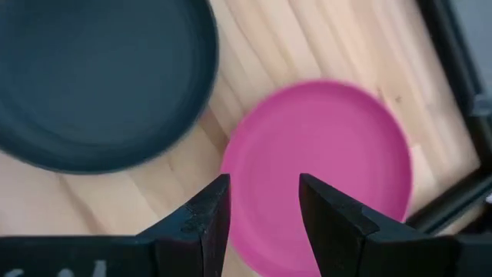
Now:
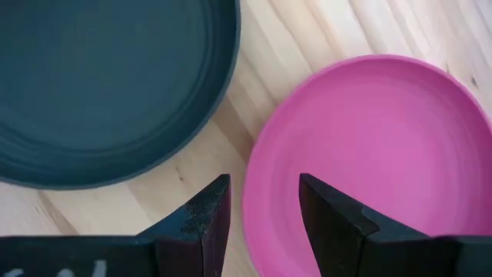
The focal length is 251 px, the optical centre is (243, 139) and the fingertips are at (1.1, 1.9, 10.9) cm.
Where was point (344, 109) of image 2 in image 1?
[299, 118]
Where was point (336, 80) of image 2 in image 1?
[291, 95]
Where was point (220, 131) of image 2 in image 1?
[203, 132]
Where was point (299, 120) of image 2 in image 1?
[263, 125]
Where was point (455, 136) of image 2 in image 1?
[380, 142]
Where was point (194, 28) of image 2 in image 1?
[185, 53]
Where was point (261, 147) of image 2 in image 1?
[234, 146]
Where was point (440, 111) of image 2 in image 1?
[369, 122]
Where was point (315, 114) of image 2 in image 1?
[276, 121]
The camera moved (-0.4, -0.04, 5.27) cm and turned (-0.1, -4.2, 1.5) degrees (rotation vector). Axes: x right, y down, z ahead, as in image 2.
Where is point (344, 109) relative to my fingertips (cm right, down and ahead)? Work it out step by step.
In image 1: (299, 118)
Lens distortion: small
Without the rotation = (299, 118) rotated by (0.1, 4.2, -1.5) degrees = (318, 115)
Disparity in x = 318 - 344 = -26 px
Pixels from centre = 318 - 243 = 75 px
Depth = (focal length * move right - pixels from centre * move ahead) / disparity = (251 * (-0.4) - 75 * 5.27) / (-26) = (-100.4 - 395.25) / (-26) = -495.65 / (-26) = 19.1 cm
Right of the camera ~ 7.8 cm
Down from the camera ~ -2.3 cm
From the fingertips = (right, down, depth) - fingertips = (7.8, -2.3, 19.1) - (1.1, 1.9, 10.9) = (6.7, -4.2, 8.2) cm
Between the fingers? no
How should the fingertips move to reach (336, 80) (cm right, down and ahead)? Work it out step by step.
In image 1: (291, 95)
Lens distortion: small
Without the rotation = (291, 95) rotated by (0.1, 4.2, -1.5) degrees = (309, 92)
Disparity in x = 309 - 336 = -27 px
Pixels from centre = 309 - 243 = 66 px
Depth = (focal length * move right - pixels from centre * move ahead) / disparity = (251 * (-0.4) - 66 * 5.27) / (-27) = (-100.4 - 347.82) / (-27) = -448.22 / (-27) = 16.6 cm
Right of the camera = (x - centre x) * depth / focal length = (336 - 243) * 16.6 / 251 = 6.2 cm
Down from the camera = (y - centre y) * depth / focal length = (80 - 139) * 16.6 / 251 = -3.9 cm
From the fingertips = (right, down, depth) - fingertips = (6.2, -3.9, 16.6) - (1.1, 1.9, 10.9) = (5.1, -5.8, 5.7) cm
Between the fingers? no
